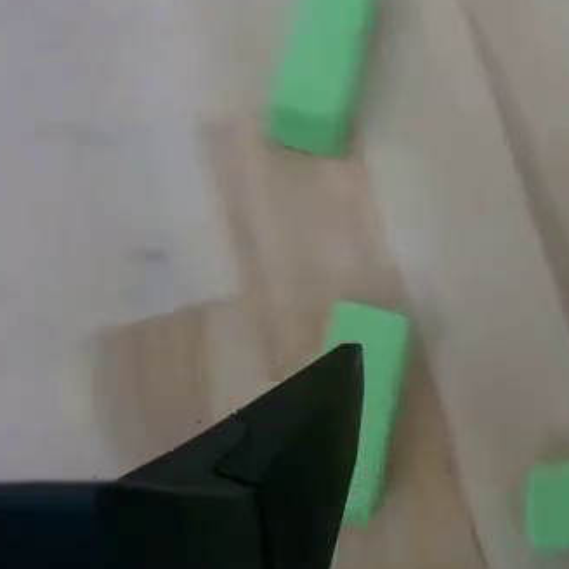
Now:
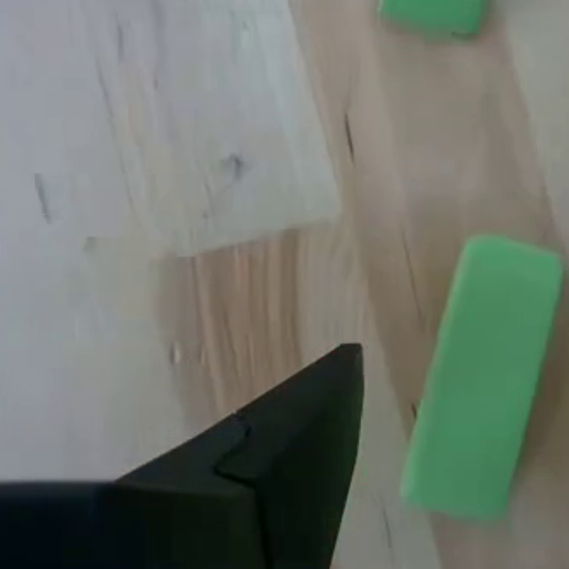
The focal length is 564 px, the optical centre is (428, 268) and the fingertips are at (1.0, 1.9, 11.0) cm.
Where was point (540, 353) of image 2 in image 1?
[395, 395]
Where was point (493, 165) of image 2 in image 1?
[356, 249]
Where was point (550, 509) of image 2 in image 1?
[413, 521]
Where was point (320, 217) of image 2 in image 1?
[222, 295]
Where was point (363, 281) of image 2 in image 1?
[260, 347]
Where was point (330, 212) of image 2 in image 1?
[231, 290]
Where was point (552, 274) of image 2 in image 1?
[401, 333]
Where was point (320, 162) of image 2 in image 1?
[221, 252]
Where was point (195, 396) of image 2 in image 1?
[123, 453]
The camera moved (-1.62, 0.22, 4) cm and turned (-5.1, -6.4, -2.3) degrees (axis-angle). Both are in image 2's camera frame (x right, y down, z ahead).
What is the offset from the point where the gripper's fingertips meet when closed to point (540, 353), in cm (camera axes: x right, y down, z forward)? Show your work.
In image 1: (395, 395)
Lens distortion: small
With the camera's turn undone = (395, 395) rotated by (5.1, 6.4, 2.3) degrees = (454, 343)
Disparity in x = 454 − 540 = -86 px
Pixels from centre = 454 − 428 = 26 px
Depth = (focal length × move right − pixels from centre × move ahead) / disparity = (564 × (-1.62) − 26 × 4) / (-86) = (-913.68 − 104) / (-86) = -1017.68 / (-86) = 11.8 cm
Right of the camera = (x − centre x) × depth / focal length = (540 − 428) × 11.8 / 564 = 2.3 cm
Down from the camera = (y − centre y) × depth / focal length = (353 − 268) × 11.8 / 564 = 1.8 cm
From the fingertips = (right, down, depth) − fingertips = (2.3, 1.8, 11.8) − (1.0, 1.9, 11.0) = (1.3, -0.1, 0.8) cm
Between the fingers? maybe
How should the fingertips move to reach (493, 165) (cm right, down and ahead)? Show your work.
In image 1: (356, 249)
Lens distortion: small
With the camera's turn undone = (356, 249) rotated by (5.1, 6.4, 2.3) degrees = (421, 197)
Disparity in x = 421 − 493 = -72 px
Pixels from centre = 421 − 428 = -7 px
Depth = (focal length × move right − pixels from centre × move ahead) / disparity = (564 × (-1.62) − (-7) × 4) / (-72) = (-913.68 − (-28)) / (-72) = -885.68 / (-72) = 12.3 cm
Right of the camera = (x − centre x) × depth / focal length = (493 − 428) × 12.3 / 564 = 1.4 cm
Down from the camera = (y − centre y) × depth / focal length = (165 − 268) × 12.3 / 564 = -2.2 cm
From the fingertips = (right, down, depth) − fingertips = (1.4, -2.2, 12.3) − (1.0, 1.9, 11.0) = (0.4, -4.1, 1.3) cm
Between the fingers? no
